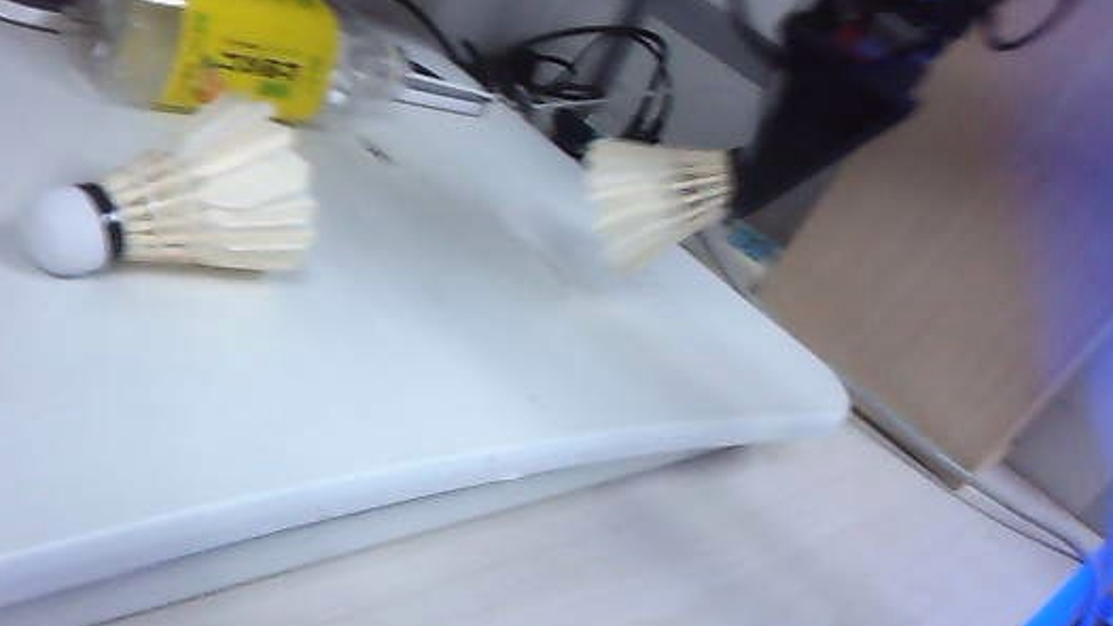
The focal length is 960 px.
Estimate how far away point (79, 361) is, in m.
0.277
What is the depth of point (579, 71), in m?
0.896
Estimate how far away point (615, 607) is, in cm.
39.6
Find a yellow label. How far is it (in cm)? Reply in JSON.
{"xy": [257, 37], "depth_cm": 43.2}
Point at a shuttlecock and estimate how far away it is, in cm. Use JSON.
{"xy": [223, 200], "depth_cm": 31.6}
